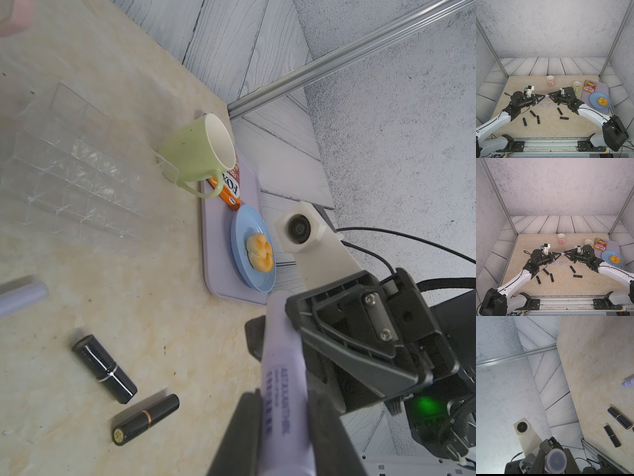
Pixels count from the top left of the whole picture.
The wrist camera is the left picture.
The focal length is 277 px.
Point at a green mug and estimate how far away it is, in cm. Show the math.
Pixel: (196, 152)
Edges: (169, 181), (232, 141)
Size in the image = sqrt((232 - 169)^2 + (181 - 141)^2) = 75 px
Physical size: about 12.0 cm
Distance = focal length * physical size / size in the image = 277 * 12.0 / 75 = 44.3 cm
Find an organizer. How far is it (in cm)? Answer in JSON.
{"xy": [71, 181], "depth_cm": 30.1}
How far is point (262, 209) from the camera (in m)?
0.799
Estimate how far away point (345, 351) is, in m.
0.125
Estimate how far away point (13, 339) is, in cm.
22.5
